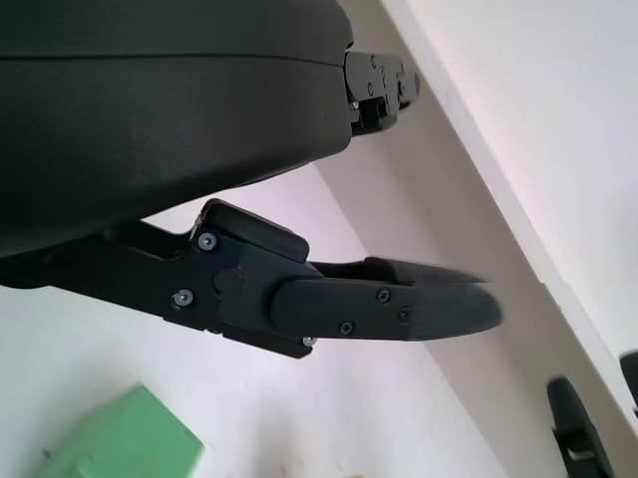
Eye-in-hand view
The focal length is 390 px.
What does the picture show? A close view of a black robot gripper over a white surface, with a green block at the lower left and more black jaw-like parts at the right edge.
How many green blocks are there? Just one.
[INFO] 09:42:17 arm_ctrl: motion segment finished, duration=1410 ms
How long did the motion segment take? The motion segment took 1410 ms.
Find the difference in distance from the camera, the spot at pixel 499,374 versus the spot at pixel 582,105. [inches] 4.5 in
